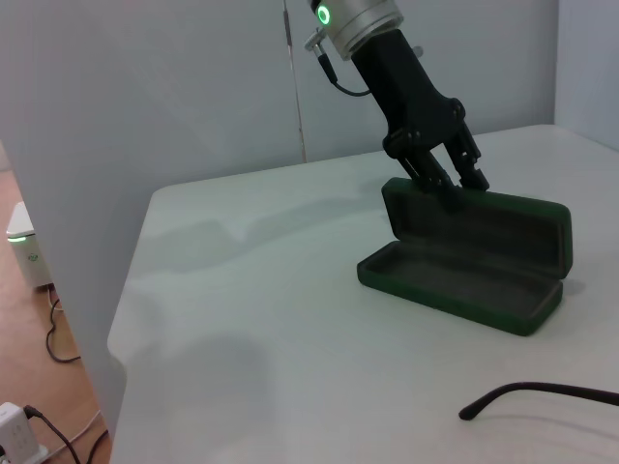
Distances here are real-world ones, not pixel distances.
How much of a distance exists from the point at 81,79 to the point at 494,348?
0.567 meters

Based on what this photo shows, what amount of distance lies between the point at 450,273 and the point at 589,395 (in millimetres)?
170

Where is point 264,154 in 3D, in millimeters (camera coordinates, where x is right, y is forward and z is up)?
(-71, 812, 110)

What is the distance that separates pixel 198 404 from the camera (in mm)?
404

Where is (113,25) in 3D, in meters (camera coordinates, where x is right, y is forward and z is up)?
(-0.237, 0.695, 0.245)

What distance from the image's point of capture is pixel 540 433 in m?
0.352

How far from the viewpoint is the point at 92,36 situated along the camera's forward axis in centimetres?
69.3

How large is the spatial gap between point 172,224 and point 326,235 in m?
0.185

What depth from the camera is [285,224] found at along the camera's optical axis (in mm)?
643

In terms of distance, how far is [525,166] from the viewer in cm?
72.8

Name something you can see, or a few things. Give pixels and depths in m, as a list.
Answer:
- raised lid (484, 217): 0.486 m

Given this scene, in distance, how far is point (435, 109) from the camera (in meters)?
0.460

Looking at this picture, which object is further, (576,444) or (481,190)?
(481,190)

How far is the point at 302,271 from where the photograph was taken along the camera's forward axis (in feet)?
1.807

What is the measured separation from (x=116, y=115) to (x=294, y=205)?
0.839ft

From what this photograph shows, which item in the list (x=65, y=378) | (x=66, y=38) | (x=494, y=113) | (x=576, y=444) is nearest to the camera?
(x=576, y=444)

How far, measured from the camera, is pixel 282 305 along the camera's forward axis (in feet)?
1.642

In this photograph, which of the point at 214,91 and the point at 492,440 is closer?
the point at 492,440
